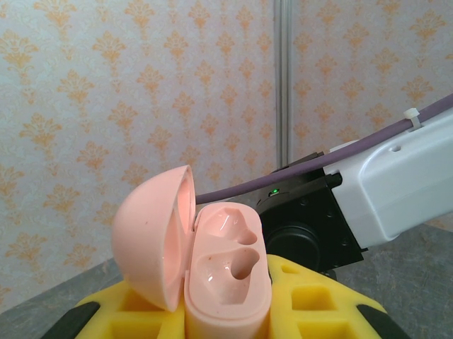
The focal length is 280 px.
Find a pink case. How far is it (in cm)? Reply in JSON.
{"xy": [226, 272], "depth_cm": 7.1}
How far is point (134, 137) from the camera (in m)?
0.567
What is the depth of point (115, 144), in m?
0.543
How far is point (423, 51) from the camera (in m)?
0.571
